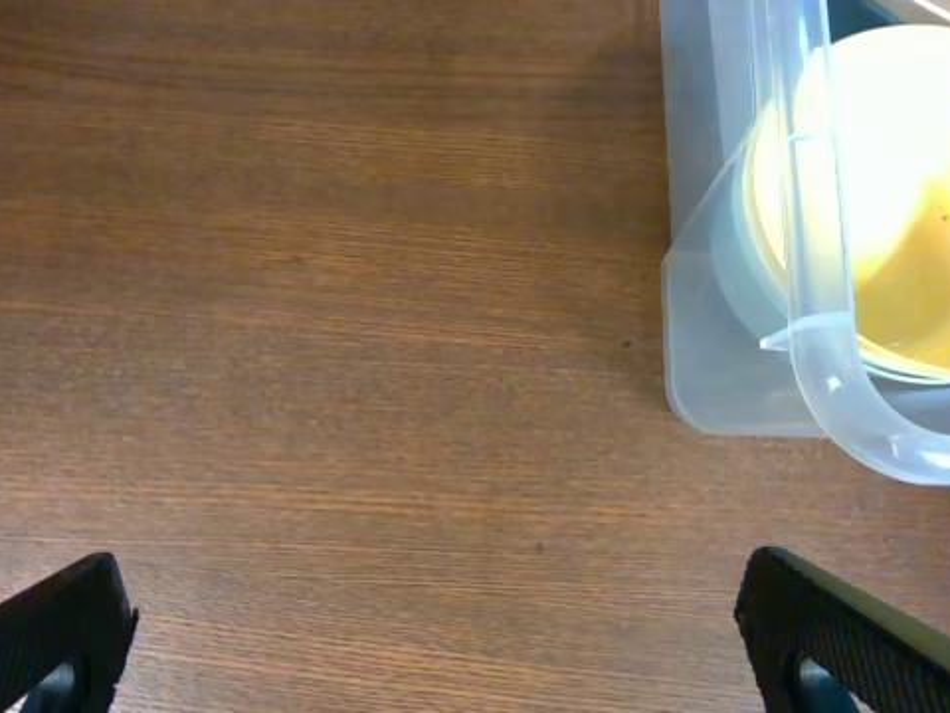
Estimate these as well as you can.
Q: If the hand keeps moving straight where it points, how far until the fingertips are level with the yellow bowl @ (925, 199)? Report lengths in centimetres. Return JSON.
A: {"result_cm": 18.0}
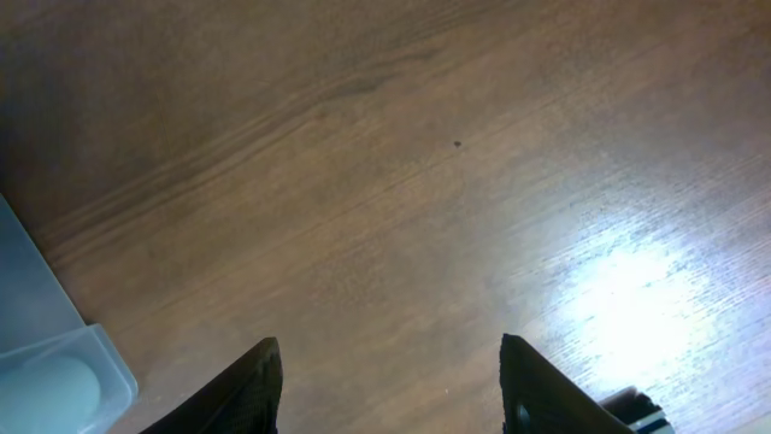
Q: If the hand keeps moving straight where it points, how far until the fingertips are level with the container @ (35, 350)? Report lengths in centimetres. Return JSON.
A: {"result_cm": 17.2}
